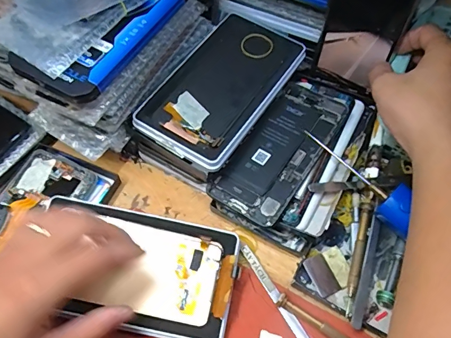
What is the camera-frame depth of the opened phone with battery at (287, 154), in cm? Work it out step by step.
Edge pixels: (334, 90), (239, 214)
Real span parallel to the image plane ≈ 15.6 cm
Apparent span = √((334 - 239)² + (214 - 90)²) = 156 px
Focal length ≈ 400 px
Depth = focal length · real span / apparent span = 400 · 15.6 / 156 = 40.0 cm
